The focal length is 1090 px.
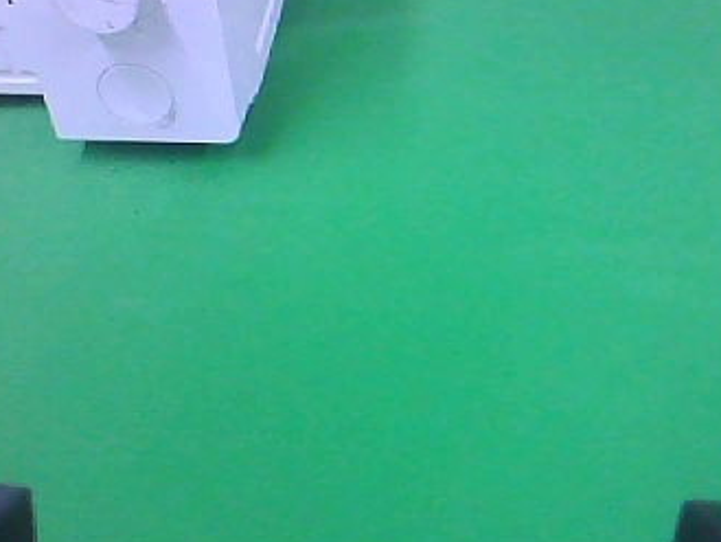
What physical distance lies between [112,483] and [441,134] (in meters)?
0.240

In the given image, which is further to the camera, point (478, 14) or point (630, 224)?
point (478, 14)

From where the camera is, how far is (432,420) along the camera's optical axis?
1.424 ft

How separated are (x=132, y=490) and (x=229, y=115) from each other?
18.7 cm

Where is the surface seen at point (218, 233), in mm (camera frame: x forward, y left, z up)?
(510, 66, 17)

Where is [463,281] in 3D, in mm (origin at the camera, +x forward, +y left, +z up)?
(483, -46, -5)

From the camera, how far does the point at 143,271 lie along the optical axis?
49.6 centimetres

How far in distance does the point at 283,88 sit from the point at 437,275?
0.156m

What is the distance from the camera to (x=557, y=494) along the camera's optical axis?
0.409 metres

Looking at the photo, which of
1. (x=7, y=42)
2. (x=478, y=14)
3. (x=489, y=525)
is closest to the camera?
(x=489, y=525)

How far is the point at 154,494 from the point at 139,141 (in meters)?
0.189

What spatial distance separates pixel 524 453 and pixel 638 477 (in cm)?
4.3

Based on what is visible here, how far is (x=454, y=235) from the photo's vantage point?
1.650ft

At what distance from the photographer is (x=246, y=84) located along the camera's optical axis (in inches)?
21.01

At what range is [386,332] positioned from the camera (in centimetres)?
46.5

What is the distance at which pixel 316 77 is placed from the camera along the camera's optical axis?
58.7cm

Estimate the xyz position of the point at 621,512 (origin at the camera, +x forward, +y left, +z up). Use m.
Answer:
(0.402, -0.096, -0.089)

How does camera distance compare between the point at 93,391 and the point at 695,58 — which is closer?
the point at 93,391

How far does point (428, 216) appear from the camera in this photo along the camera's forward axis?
512 millimetres

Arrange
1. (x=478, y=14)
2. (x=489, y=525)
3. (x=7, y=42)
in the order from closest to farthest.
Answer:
(x=489, y=525) < (x=7, y=42) < (x=478, y=14)

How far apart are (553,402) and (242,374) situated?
128 millimetres

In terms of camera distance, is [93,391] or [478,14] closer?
[93,391]

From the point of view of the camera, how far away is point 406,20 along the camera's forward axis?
0.618m
